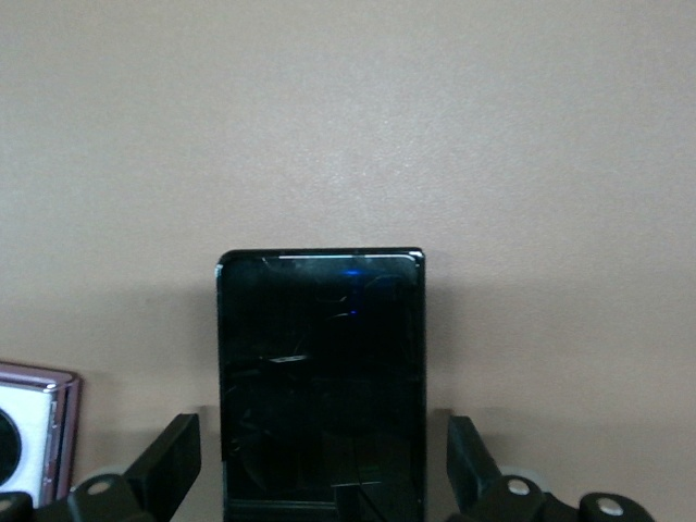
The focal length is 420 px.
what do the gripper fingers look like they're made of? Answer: They look like black plastic with metal screws or pins.
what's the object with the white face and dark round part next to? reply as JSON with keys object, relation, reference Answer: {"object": "white-faced object with dark round part", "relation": "next to", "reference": "left gripper finger"}
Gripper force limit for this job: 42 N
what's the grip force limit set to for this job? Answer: The grip force limit is 42 N.
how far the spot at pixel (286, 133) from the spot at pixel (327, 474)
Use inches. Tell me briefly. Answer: Approximately 4.7 inches.
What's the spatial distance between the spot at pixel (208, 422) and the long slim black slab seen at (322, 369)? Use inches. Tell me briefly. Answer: ~2.0 inches
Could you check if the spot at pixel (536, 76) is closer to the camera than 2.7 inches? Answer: no
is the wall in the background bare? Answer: Yes, the wall behind everything is plain with nothing hung on it.
